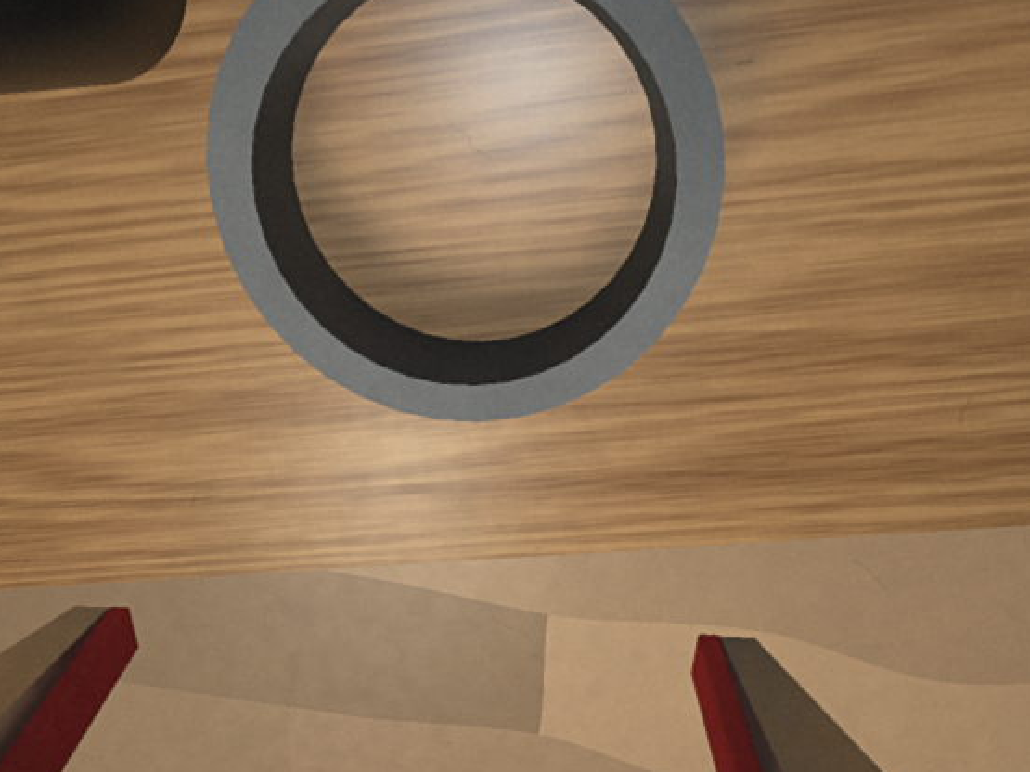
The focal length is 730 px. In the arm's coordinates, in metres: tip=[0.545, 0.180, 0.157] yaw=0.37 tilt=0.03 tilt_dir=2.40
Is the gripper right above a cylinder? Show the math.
Cylinder: at (34, 2)
Going straight down, the gripper lands at: (474, 333)
Gap right in the image ≈ -0.058 m
Gap up in the image ≈ 0.064 m
Image right, in the arm's axes = (cos(yaw), sin(yaw)) = (cos(0.37), sin(0.37)) = (0.932, 0.362)
Image up, in the arm's axes = (-sin(yaw), cos(yaw)) = (-0.362, 0.932)
Move = gap right × image right + gap up × image up = -0.058 × (0.932, 0.362) + 0.064 × (-0.362, 0.932) = (-0.077, 0.039) m
Goal = tip + move = (0.545, 0.180) + (-0.077, 0.039) = (0.468, 0.219) m
Length of the move = √((-0.077)² + 0.039²) = 0.086 m
Lined up (within 0.02 m)? 0.086 ≥ 0.02, so no
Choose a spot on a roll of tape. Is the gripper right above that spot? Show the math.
Roll of tape: at (288, 244)
Going straight down, the gripper lands at: (474, 333)
Gap right in the image ≈ -0.036 m
Gap up in the image ≈ 0.024 m
Image right, in the arm's axes = (cos(yaw), sin(yaw)) = (cos(0.37), sin(0.37)) = (0.932, 0.362)
Image up, in the arm's axes = (-sin(yaw), cos(yaw)) = (-0.362, 0.932)
Move = gap right × image right + gap up × image up = -0.036 × (0.932, 0.362) + 0.024 × (-0.362, 0.932) = (-0.042, 0.009) m
Goal = tip + move = (0.545, 0.180) + (-0.042, 0.009) = (0.503, 0.189) m
Length of the move = √((-0.042)² + 0.009²) = 0.043 m
Lined up (within 0.02 m)? 0.043 ≥ 0.02, so no
